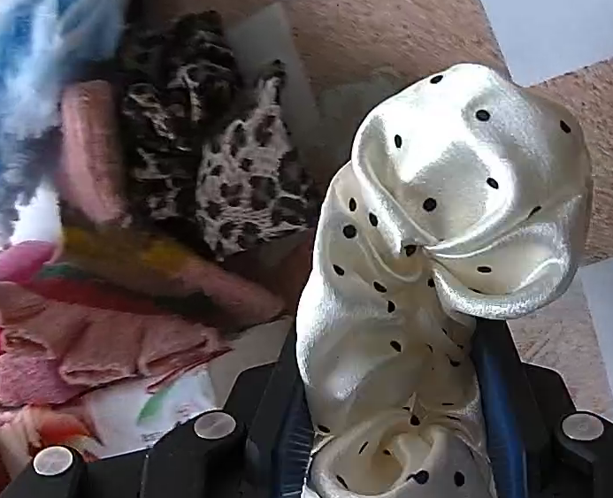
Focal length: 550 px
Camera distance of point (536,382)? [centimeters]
8.7
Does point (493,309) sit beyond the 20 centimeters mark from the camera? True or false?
false
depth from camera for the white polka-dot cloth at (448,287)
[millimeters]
91
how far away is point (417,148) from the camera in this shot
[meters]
0.090
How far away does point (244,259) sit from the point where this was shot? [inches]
9.2
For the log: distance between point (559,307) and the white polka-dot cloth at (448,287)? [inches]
4.9
